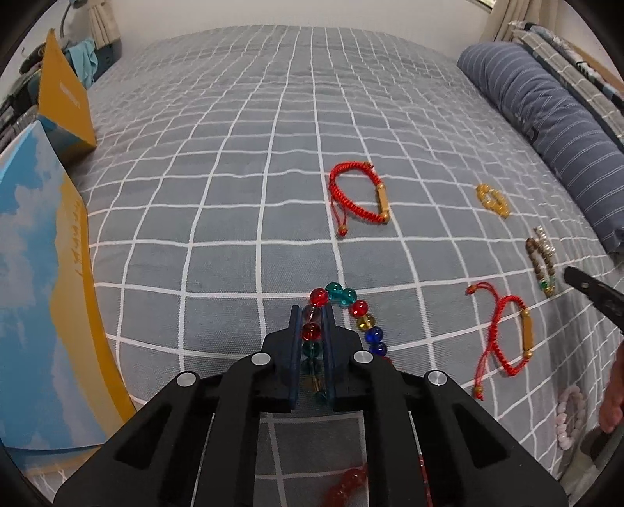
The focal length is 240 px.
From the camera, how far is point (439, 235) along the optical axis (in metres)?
0.172

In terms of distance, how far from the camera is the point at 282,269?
148 mm

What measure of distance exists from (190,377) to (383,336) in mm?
106

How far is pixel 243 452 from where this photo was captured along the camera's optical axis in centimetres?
3.8

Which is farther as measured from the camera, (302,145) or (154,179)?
(302,145)

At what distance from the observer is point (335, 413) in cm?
11.0

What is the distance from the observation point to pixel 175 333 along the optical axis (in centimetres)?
12.2

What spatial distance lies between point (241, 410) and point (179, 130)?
310mm

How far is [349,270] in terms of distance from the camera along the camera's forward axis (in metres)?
0.150

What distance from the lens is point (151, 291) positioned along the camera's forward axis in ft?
0.430

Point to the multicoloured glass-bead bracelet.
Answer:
(357,307)

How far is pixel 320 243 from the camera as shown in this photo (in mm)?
159

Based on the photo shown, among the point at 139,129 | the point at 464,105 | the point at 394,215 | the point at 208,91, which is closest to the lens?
the point at 394,215

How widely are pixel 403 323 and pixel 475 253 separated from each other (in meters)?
0.099

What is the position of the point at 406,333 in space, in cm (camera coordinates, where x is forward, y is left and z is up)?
(13.3, -5.9, -4.7)

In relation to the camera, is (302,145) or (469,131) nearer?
(302,145)

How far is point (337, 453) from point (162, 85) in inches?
26.74

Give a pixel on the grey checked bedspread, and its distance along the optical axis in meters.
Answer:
(234, 194), 0.181 meters

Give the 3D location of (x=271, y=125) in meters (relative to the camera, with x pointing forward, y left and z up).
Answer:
(0.249, 0.045, 0.153)
